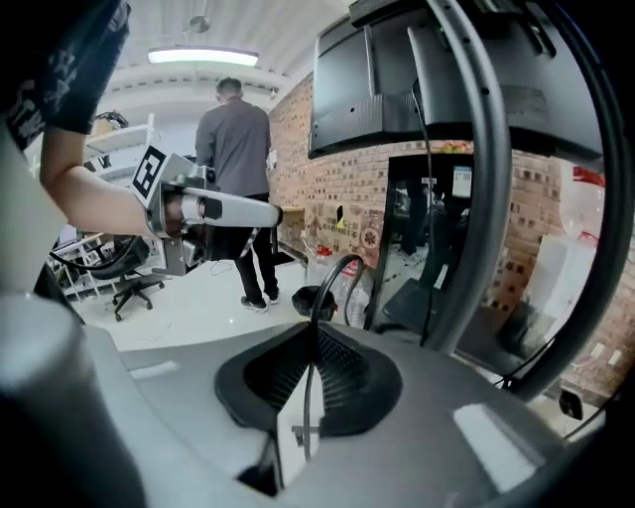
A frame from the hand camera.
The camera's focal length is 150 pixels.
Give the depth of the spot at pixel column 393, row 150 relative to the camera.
The spot at pixel column 393, row 150 is at a depth of 0.853 m.
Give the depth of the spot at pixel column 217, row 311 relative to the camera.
The spot at pixel column 217, row 311 is at a depth of 1.017 m.
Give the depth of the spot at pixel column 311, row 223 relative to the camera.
The spot at pixel column 311, row 223 is at a depth of 1.102 m.
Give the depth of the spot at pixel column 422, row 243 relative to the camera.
The spot at pixel column 422, row 243 is at a depth of 0.528 m.
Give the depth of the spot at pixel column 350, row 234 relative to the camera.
The spot at pixel column 350, row 234 is at a depth of 0.816 m.
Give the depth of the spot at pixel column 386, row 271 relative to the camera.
The spot at pixel column 386, row 271 is at a depth of 0.678 m.
